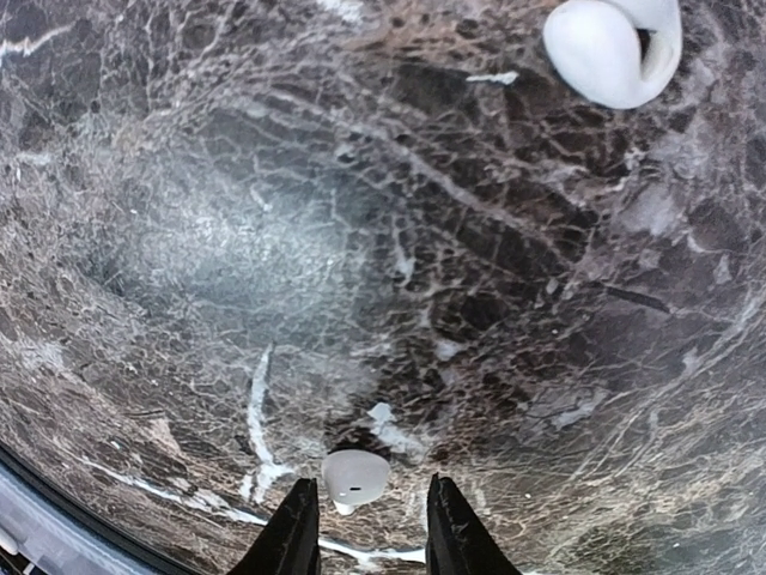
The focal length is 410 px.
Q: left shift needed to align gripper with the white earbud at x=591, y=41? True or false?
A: false
